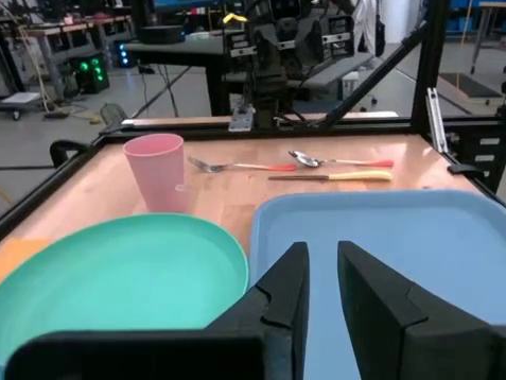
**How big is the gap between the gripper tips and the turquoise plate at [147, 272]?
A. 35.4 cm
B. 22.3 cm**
A. 35.4 cm

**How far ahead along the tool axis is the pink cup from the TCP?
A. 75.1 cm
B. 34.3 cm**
B. 34.3 cm

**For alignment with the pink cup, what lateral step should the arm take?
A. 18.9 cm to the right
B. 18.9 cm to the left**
B. 18.9 cm to the left

